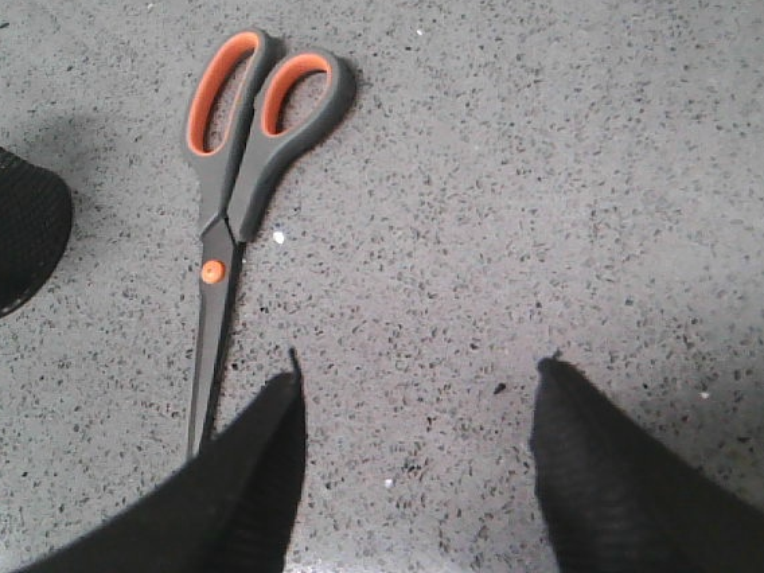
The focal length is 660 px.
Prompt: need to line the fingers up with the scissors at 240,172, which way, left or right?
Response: For the scissors at 240,172, it's left.

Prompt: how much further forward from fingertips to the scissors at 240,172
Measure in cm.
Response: Close to 17.8 centimeters.

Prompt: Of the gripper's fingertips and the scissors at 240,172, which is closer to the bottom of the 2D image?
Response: The gripper's fingertips are closer to the bottom edge than the scissors at 240,172.

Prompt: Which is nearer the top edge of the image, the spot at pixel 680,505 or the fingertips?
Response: The fingertips are nearer the top of the image than the spot at pixel 680,505.

